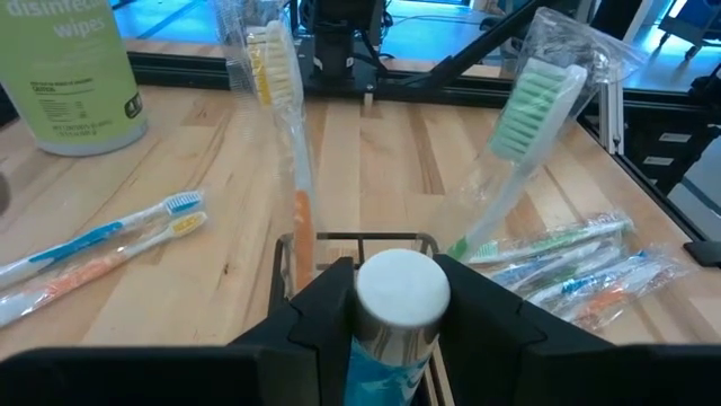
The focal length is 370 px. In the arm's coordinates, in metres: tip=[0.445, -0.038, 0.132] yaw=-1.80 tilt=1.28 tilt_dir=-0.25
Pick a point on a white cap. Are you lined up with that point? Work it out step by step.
White cap: pixel (401, 296)
Where the gripper would land if it went straight down: below the image
Offset right in the image ~ -0.002 m
Offset up in the image ~ -0.020 m, ignoring height (the point only appears above the landing spot because of the viewpoint)
Image right, in the arm's axes = (cos(yaw), sin(yaw)) = (cos(-1.80), sin(-1.80)) = (-0.227, -0.974)
Image up, in the arm's axes = (-sin(yaw), cos(yaw)) = (0.974, -0.227)
Move = offset right * image right + offset up * image up = -0.002 * (-0.227, -0.974) + (-0.020) * (0.974, -0.227) = (-0.019, 0.006) m
Goal = tip + move = (0.445, -0.038) + (-0.019, 0.006) = (0.426, -0.032) m
Length of the move = sqrt((-0.019)**2 + 0.006**2) = 0.01992 m
Lined up (within 0.02 m)? 0.01992 < 0.02, so yes
